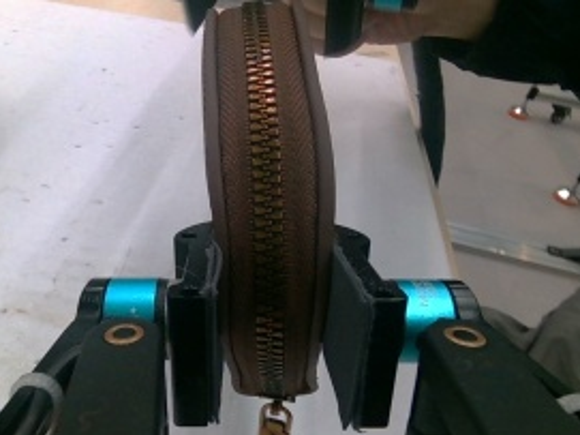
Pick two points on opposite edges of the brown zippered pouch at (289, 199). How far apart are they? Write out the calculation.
True span ≈ 2.3 cm
Edge pixels: (211, 205), (333, 196)
Span in pixels = sqrt((333 - 211)^2 + (205 - 196)^2) = 122 px
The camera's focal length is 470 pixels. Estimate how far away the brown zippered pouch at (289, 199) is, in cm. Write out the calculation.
Distance from the camera = focal length * true span / span in pixels = 470 * 2.3 / 122 = 8.9 cm
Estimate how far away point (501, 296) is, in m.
1.256
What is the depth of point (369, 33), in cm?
25.8
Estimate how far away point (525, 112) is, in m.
2.043
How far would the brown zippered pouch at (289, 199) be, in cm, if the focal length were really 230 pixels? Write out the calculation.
Distance from the camera = focal length * true span / span in pixels = 230 * 2.3 / 122 = 4.3 cm
